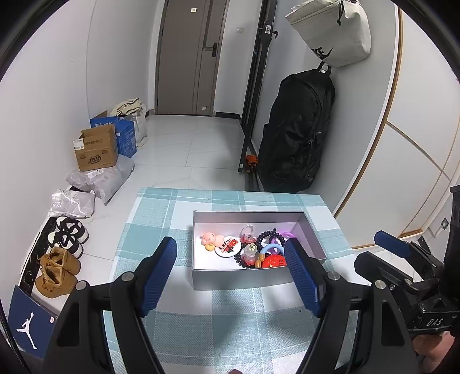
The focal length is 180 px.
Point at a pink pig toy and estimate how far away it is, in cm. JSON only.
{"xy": [211, 240], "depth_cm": 26.5}
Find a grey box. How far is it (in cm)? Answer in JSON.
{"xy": [213, 272], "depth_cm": 18.3}
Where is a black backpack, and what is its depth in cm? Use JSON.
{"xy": [296, 130], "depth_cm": 45.9}
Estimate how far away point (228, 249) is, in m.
0.266
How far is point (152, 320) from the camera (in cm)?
16.8
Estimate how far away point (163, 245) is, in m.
0.098
